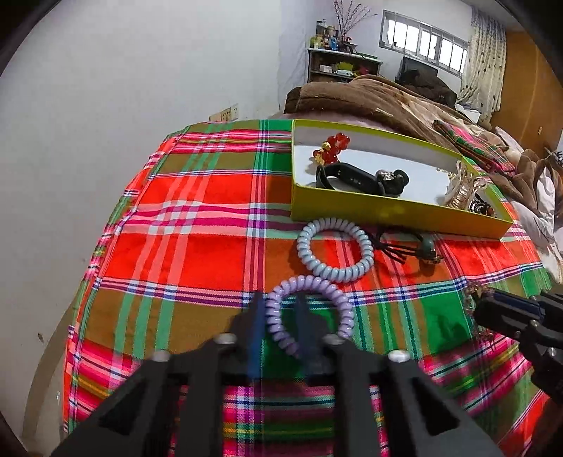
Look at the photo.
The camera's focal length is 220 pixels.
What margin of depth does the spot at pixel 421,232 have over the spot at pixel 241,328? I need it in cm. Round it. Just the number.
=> 7
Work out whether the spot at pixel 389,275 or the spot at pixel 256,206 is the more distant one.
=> spot at pixel 256,206
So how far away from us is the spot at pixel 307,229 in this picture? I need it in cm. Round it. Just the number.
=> 15
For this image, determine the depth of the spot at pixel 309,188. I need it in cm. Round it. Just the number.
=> 14
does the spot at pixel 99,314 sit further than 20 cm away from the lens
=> No
